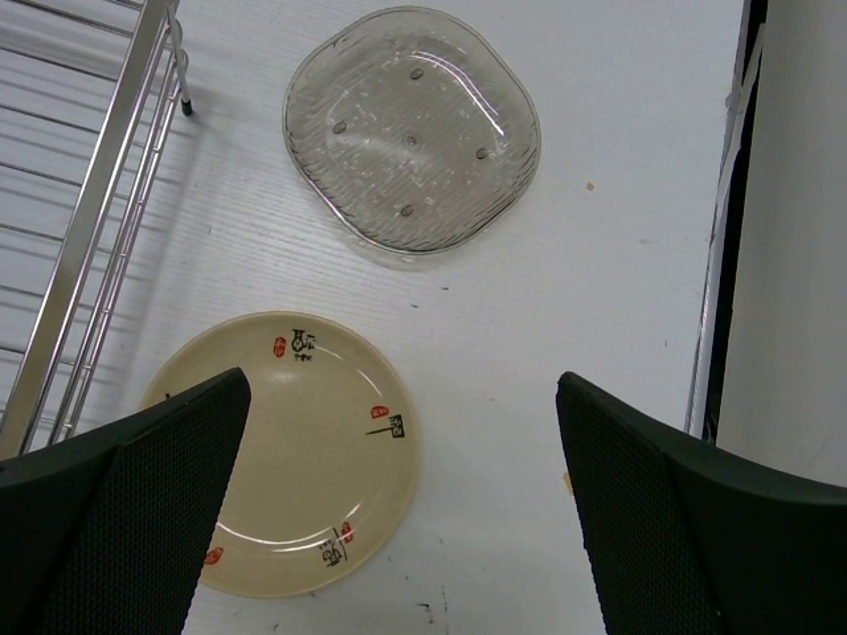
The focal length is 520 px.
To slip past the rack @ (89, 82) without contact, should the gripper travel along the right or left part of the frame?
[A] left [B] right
[B] right

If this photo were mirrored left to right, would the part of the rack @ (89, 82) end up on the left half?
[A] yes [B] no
[B] no

